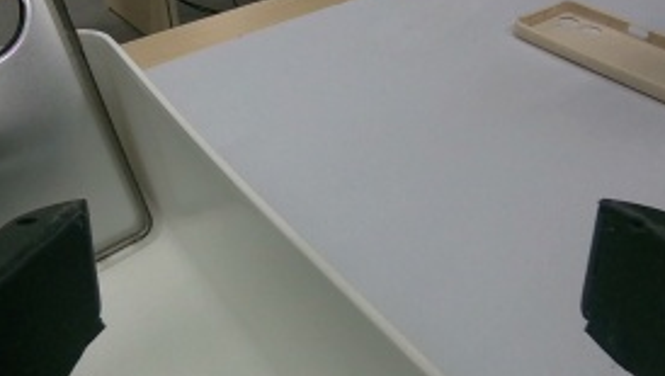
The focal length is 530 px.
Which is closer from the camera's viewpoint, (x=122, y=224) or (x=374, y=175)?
(x=122, y=224)

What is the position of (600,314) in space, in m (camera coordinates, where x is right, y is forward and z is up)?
(0.044, 0.089, -0.021)

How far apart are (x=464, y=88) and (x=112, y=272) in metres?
0.274

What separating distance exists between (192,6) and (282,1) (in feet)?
5.442

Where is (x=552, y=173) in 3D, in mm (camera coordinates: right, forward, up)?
(130, 321, 9)

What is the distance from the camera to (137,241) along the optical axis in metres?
0.263

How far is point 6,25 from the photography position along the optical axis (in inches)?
79.90

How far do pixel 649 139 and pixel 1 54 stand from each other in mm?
371

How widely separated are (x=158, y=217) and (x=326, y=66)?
0.201 meters

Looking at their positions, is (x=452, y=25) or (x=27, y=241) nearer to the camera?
(x=27, y=241)

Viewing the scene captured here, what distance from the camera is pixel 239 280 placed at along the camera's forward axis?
20.2 cm

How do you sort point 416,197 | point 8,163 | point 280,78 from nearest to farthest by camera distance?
point 8,163 → point 416,197 → point 280,78

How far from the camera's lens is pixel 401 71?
410mm

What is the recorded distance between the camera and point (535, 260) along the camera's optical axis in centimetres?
26.8

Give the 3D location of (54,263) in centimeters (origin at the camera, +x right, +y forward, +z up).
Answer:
(-4.2, 7.7, -1.1)

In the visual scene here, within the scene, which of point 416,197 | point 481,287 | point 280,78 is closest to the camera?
point 481,287

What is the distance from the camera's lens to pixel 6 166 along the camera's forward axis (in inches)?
8.75

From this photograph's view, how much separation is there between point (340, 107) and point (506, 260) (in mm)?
159

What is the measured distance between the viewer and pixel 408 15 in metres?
0.488

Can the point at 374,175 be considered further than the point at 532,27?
No

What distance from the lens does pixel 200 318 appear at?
233 millimetres

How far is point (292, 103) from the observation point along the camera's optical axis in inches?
14.66

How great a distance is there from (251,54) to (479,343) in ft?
0.961
